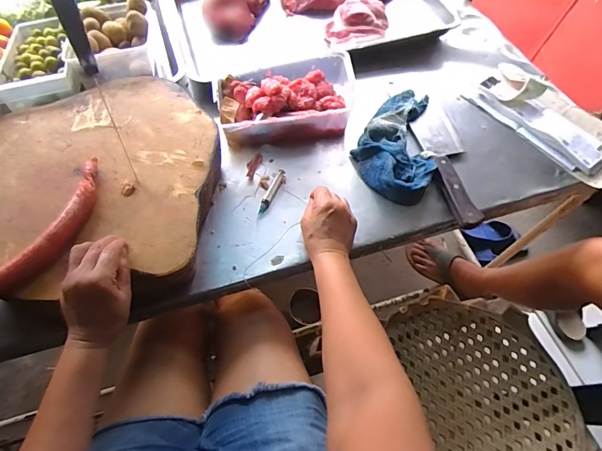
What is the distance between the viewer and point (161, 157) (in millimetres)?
561

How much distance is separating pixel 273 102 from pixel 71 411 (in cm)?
53.4

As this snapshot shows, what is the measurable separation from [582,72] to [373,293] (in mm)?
963

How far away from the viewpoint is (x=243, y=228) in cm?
61.9

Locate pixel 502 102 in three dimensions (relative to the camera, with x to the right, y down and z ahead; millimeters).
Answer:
(371, -230, 749)

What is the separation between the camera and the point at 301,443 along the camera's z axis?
18.44 inches

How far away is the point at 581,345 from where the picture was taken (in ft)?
4.025

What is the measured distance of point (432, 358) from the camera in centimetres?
79.5

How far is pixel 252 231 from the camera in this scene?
0.617 m

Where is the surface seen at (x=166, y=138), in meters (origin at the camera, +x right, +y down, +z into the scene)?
(-0.219, -0.142, 0.592)

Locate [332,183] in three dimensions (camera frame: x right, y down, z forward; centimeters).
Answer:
(5.2, -7.3, 66.8)

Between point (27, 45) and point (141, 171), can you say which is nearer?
point (141, 171)

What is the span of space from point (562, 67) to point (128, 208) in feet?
4.866

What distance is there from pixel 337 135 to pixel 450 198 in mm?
225

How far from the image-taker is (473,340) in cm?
81.9

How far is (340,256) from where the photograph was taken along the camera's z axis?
1.793 feet

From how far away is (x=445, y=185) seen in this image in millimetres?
645

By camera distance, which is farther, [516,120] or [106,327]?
[516,120]

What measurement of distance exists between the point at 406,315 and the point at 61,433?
2.105 ft

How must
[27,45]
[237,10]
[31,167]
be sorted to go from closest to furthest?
[31,167] < [27,45] < [237,10]

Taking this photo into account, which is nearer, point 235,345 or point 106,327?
point 106,327

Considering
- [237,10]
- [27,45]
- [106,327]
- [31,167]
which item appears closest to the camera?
[106,327]

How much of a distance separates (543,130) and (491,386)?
487mm
